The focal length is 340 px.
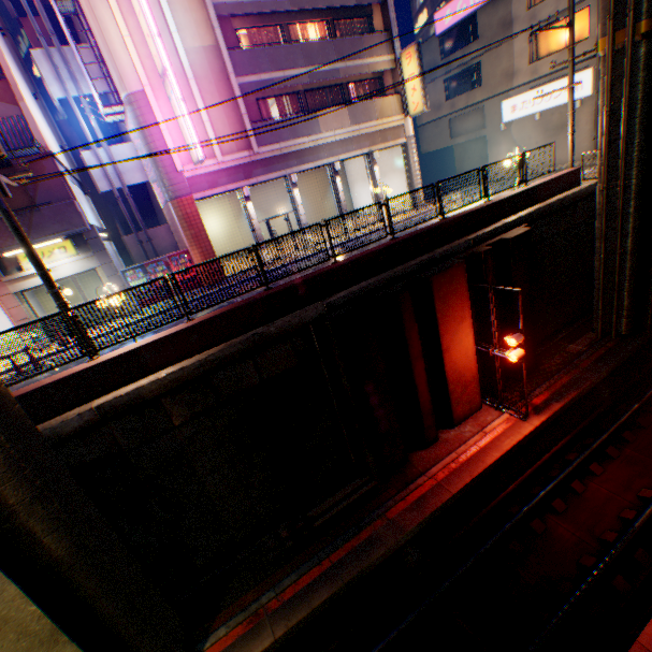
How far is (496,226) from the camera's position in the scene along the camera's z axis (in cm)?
1249

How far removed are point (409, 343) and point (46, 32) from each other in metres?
32.8

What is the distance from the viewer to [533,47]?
930 inches

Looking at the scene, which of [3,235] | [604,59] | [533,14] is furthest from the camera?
[533,14]

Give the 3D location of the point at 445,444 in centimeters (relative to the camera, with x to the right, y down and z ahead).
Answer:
(425, 423, 1212)

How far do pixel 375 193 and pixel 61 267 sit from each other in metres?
17.6

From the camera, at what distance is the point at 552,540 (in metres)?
9.44

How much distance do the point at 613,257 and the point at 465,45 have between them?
2410cm

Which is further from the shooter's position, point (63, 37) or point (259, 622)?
point (63, 37)

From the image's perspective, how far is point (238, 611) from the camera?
29.1ft

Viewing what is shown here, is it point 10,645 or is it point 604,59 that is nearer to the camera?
point 10,645

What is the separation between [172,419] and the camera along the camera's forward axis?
8.67 metres

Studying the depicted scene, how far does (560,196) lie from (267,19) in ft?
56.3

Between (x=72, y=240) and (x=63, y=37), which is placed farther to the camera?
(x=63, y=37)

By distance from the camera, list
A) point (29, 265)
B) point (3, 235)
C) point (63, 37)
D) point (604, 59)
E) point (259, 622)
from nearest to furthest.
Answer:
point (259, 622) → point (604, 59) → point (3, 235) → point (29, 265) → point (63, 37)

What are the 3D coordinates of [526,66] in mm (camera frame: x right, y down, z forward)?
(13877, -17909, 23879)

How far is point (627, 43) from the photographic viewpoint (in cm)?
1095

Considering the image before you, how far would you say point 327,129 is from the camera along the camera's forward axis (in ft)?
64.6

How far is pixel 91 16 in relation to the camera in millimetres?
14658

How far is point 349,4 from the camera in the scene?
18843 millimetres

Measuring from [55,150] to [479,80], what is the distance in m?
29.7

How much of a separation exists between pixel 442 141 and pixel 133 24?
25.8m

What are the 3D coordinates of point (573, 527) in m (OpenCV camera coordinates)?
(7.04, 5.77, 9.59)
